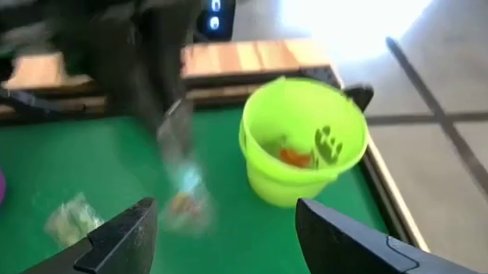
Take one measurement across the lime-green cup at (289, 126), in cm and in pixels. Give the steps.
Actual size ≈ 14.7 cm
Edges: (259, 88), (332, 181)
Size in the image = √((332 - 259)² + (181 - 88)²) = 118 px
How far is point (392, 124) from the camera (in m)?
1.606
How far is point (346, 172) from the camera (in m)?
0.453
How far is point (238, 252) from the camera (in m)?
0.386
